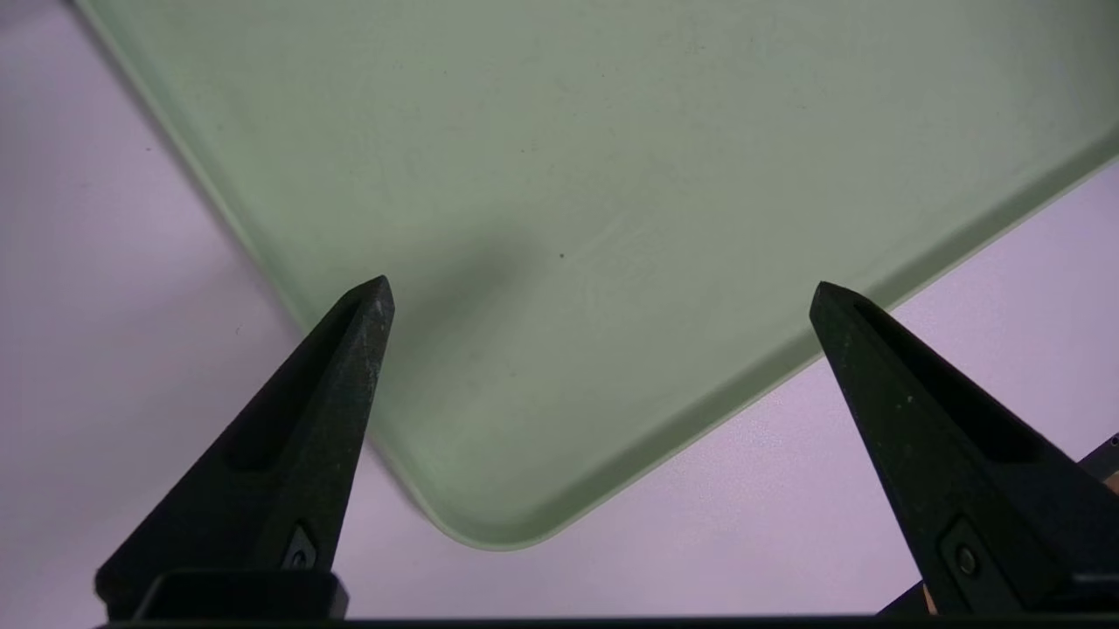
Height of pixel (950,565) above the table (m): 0.145
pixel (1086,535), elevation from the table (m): 0.160
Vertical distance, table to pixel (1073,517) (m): 0.158
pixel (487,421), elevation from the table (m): 0.000
